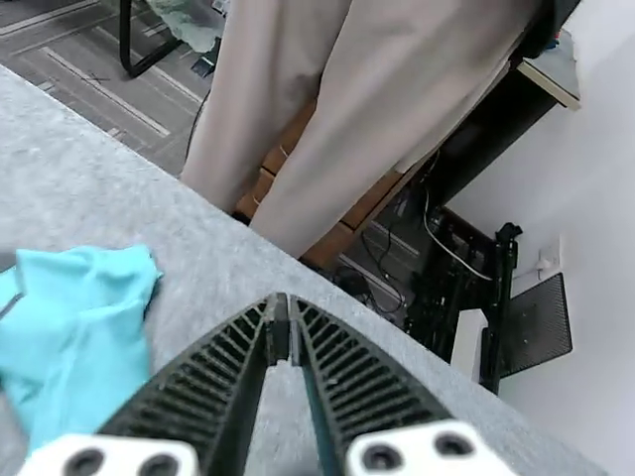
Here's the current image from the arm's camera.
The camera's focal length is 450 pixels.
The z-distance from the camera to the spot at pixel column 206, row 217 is 438 millimetres.
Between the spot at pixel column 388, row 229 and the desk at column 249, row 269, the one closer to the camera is the desk at column 249, row 269.
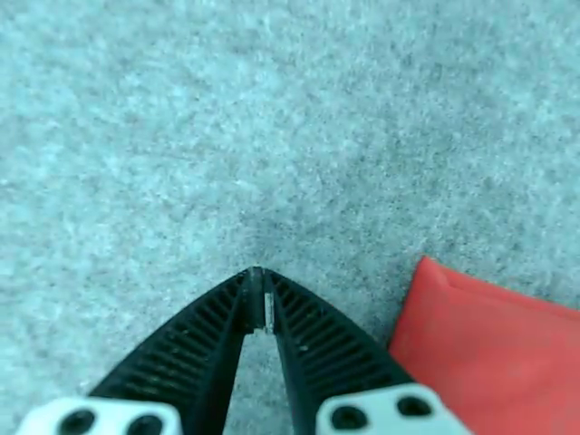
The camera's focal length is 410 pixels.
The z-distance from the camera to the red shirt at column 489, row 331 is 126 millimetres.
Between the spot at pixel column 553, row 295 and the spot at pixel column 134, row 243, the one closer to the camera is the spot at pixel column 134, row 243.
